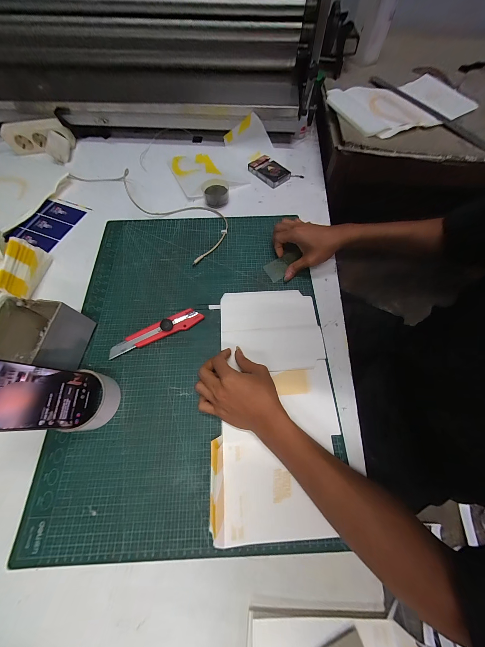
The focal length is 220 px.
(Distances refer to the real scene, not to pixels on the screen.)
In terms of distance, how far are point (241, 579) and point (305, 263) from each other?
0.471 meters

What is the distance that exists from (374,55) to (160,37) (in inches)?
25.21

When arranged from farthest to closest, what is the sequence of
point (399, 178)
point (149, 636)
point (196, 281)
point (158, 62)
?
point (158, 62) > point (399, 178) > point (196, 281) > point (149, 636)

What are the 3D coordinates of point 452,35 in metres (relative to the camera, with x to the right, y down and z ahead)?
(0.679, -0.930, 0.714)

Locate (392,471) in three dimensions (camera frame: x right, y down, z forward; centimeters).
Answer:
(26.3, 26.0, 38.7)

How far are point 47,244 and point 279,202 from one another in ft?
1.800

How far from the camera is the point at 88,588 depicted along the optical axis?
0.266 metres

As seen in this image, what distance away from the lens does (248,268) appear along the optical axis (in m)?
0.461

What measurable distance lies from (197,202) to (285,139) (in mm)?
346

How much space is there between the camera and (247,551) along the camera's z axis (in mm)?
277

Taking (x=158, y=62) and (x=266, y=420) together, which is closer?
(x=266, y=420)

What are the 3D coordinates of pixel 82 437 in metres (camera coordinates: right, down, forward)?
(-0.241, 0.171, 0.332)

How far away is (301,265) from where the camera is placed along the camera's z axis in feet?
1.405

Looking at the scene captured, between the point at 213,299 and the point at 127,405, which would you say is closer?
the point at 127,405

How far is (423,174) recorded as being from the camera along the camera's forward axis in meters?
0.540

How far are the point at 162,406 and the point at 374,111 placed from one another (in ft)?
2.678

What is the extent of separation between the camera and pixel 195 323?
0.404m

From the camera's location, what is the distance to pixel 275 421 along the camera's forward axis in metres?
0.290

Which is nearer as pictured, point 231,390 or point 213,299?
point 231,390

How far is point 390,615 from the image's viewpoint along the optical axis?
256 millimetres

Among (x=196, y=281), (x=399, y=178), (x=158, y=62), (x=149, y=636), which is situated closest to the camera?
(x=149, y=636)

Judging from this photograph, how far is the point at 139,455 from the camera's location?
1.061 feet
